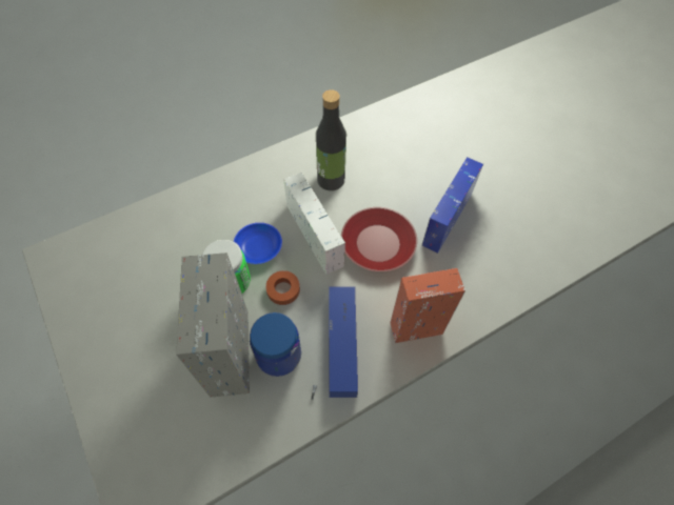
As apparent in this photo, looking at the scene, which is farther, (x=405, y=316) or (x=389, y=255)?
(x=389, y=255)

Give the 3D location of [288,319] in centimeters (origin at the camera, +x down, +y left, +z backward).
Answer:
(10.7, 7.8, -79.7)

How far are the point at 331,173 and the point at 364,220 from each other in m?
0.12

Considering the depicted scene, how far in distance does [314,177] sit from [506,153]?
0.43 meters

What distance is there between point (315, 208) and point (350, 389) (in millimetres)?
330

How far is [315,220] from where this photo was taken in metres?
0.91

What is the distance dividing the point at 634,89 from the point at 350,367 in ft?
3.29

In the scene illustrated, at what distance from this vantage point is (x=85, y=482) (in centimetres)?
143.6

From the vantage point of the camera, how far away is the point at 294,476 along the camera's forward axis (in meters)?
1.45

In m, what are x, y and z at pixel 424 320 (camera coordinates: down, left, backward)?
(0.111, -0.143, -0.814)

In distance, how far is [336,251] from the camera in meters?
0.90

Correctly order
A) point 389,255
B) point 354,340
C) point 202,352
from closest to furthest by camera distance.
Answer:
point 202,352 < point 354,340 < point 389,255

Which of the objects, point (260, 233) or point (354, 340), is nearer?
point (354, 340)

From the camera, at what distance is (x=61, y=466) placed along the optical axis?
145.7cm

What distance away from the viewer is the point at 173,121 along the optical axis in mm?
2166

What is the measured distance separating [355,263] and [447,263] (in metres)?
0.18

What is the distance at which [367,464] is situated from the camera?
146.8 cm

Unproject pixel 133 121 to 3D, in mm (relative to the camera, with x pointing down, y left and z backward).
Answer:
(-568, 882, -2164)

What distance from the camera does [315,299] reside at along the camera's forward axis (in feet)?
3.04

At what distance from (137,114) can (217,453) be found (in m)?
1.81

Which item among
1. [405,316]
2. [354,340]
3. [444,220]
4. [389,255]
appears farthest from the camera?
[389,255]

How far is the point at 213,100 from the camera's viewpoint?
2234 mm

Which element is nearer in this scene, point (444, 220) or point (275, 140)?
point (444, 220)
